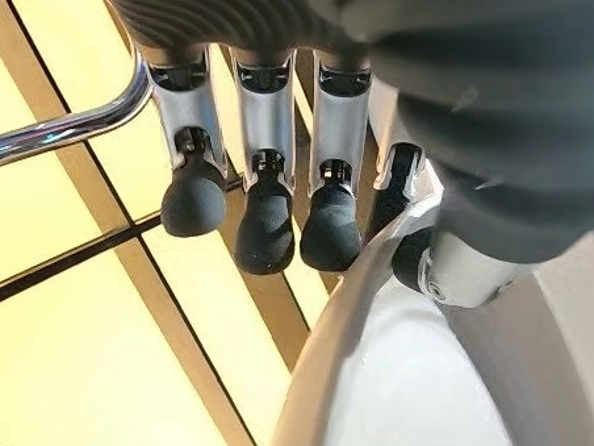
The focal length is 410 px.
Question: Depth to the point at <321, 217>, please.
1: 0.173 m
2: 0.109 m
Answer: 2

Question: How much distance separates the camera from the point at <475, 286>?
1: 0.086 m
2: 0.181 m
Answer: 1

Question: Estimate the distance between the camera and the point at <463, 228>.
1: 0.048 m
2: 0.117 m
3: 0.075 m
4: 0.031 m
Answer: 3

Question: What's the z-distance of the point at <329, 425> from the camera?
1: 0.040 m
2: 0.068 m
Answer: 2

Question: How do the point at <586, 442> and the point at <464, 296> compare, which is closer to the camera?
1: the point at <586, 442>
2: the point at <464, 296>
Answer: 2

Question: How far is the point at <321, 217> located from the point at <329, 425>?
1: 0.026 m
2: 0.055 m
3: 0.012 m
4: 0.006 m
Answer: 2

